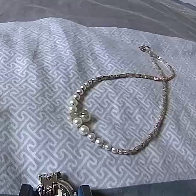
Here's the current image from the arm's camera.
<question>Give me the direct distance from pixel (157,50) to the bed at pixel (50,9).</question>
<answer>13.2 cm</answer>
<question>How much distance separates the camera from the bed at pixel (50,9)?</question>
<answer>24.8 cm</answer>
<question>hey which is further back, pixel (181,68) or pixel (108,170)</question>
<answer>pixel (181,68)</answer>
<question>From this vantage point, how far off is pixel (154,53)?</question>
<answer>23.7 cm</answer>
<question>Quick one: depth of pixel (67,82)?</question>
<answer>16.1 cm</answer>
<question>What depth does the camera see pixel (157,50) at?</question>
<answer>24.3 cm</answer>
